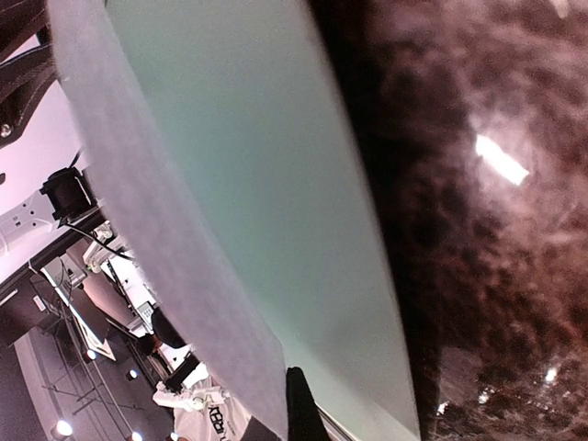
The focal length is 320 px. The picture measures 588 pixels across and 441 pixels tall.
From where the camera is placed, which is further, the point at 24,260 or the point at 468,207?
the point at 24,260

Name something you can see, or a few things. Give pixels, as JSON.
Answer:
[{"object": "raised sheet", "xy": [157, 203]}, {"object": "clipboard", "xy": [277, 184]}]

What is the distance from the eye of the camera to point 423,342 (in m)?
0.04

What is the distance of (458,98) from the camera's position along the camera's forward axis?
2.0 centimetres

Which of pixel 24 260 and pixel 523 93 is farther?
pixel 24 260

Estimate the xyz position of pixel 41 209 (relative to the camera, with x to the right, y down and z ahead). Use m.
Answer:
(-0.386, -0.018, 0.395)

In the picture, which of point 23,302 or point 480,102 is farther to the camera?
point 23,302

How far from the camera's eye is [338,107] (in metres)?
0.03

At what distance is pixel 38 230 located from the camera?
387 mm

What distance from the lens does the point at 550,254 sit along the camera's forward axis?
0.02m

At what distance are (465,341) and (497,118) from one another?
0.03 m

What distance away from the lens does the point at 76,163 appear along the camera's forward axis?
584 millimetres

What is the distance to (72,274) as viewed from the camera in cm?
86.8

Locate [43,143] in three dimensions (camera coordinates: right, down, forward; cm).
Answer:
(-52.8, -16.9, 53.2)

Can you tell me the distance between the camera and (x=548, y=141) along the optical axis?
0.02 meters

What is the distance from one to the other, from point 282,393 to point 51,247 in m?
0.87

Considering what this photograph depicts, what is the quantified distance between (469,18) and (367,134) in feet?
0.05
